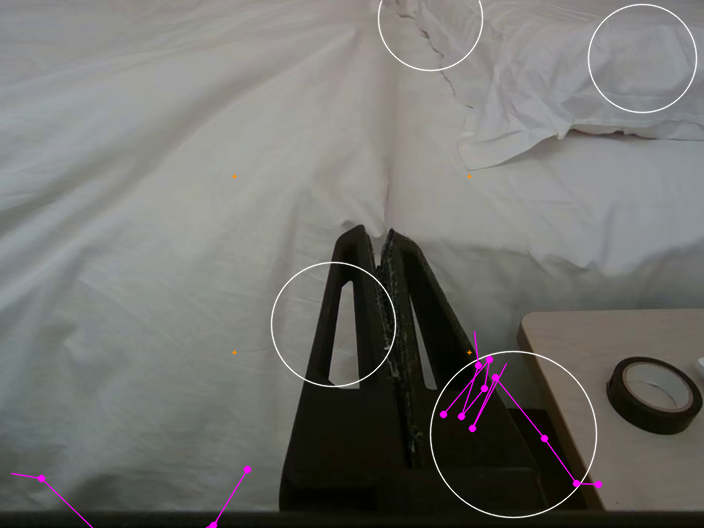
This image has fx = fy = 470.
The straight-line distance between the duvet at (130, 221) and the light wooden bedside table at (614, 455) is 380 millimeters.
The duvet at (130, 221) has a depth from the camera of 362 millimeters.
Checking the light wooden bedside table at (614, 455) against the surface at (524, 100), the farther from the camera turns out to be the surface at (524, 100).
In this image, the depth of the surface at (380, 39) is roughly 536 millimeters.
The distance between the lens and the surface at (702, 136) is 531 millimeters.
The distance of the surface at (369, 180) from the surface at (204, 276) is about 147 millimeters.
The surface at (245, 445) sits 366 millimeters from the camera.
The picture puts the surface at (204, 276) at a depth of 351 millimeters.
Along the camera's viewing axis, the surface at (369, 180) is 378 millimeters out.
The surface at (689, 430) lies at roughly 325 millimeters from the camera.
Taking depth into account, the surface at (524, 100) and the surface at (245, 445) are 418 millimeters apart.
